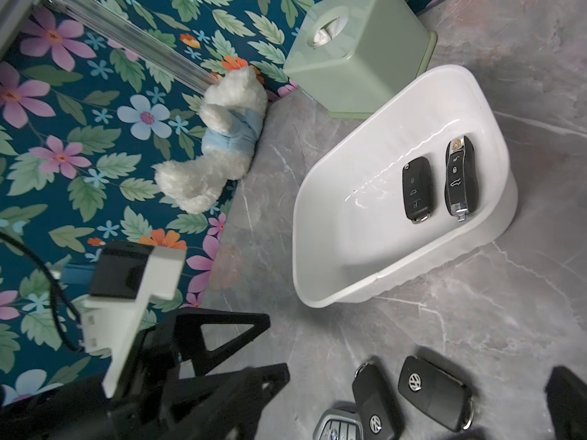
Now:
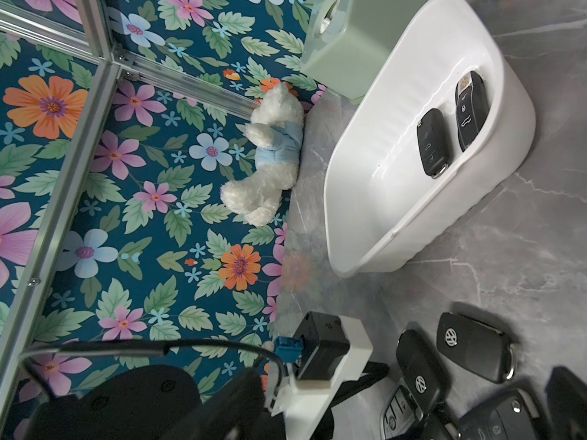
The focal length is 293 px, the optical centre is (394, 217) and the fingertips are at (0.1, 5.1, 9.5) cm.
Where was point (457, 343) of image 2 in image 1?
[421, 388]
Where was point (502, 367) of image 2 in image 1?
[461, 418]
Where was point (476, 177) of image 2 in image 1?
[462, 243]
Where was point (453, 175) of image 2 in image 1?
[446, 242]
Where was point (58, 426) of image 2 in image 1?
out of view
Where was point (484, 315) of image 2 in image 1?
[447, 364]
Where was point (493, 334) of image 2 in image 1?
[456, 386]
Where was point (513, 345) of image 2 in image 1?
[472, 397]
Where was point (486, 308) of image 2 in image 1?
[450, 357]
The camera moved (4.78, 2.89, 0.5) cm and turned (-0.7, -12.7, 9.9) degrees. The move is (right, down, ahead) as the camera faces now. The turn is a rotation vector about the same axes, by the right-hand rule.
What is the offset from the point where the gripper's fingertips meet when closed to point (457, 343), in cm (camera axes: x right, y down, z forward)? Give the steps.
Match in image 1: (421, 388)
Lens distortion: small
With the camera's turn undone = (421, 388) rotated by (0.7, 12.7, -9.9) degrees = (519, 380)
Shift in x = 519 - 457 = 62 px
Pixels from centre = 519 - 394 = 125 px
Depth = (focal length × move right - pixels from centre × move ahead) / shift = (293 × 4.78 - 125 × 0.5) / 62 = (1400.54 - 62.5) / 62 = 1338.04 / 62 = 21.6 cm
Right of the camera ≈ 4.6 cm
Down from the camera ≈ 8.7 cm
Offset = (right, down, depth) - fingertips = (4.6, 8.7, 21.6) - (0.1, 5.1, 9.5) = (4.5, 3.6, 12.1) cm
Would closing now pinch that exact spot? no
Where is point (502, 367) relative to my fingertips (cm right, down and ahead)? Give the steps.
Match in image 1: (461, 418)
Lens distortion: small
With the camera's turn undone = (461, 418) rotated by (0.7, 12.7, -9.9) degrees = (571, 410)
Shift in x = 571 - 502 = 69 px
Pixels from centre = 571 - 394 = 177 px
Depth = (focal length × move right - pixels from centre × move ahead) / shift = (293 × 4.78 - 177 × 0.5) / 69 = (1400.54 - 88.5) / 69 = 1312.04 / 69 = 19.0 cm
Right of the camera ≈ 7.0 cm
Down from the camera ≈ 9.1 cm
Offset = (right, down, depth) - fingertips = (7.0, 9.1, 19.0) - (0.1, 5.1, 9.5) = (6.9, 4.0, 9.5) cm
Would closing now pinch that exact spot? no
